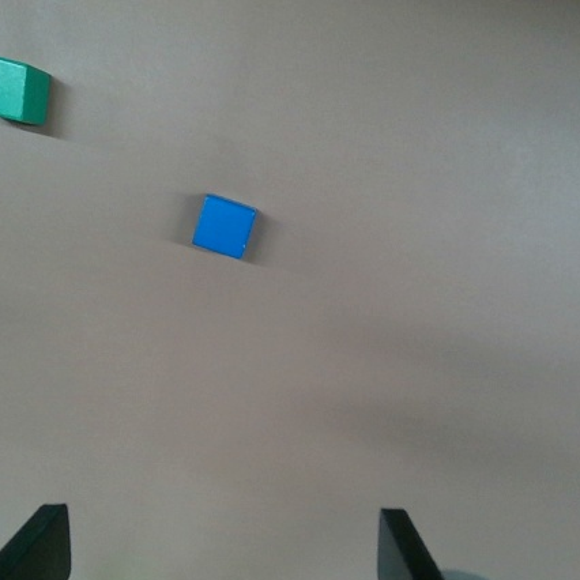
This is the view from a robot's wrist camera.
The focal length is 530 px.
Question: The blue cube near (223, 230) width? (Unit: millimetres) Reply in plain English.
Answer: The estimated width of the blue cube near (223, 230) is 51 mm.

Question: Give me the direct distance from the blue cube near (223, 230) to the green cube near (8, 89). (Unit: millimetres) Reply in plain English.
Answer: Going straight from the blue cube near (223, 230) to the green cube near (8, 89) covers 228 mm.

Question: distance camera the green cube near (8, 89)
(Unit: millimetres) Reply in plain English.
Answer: The green cube near (8, 89) sits 467 mm from the camera.

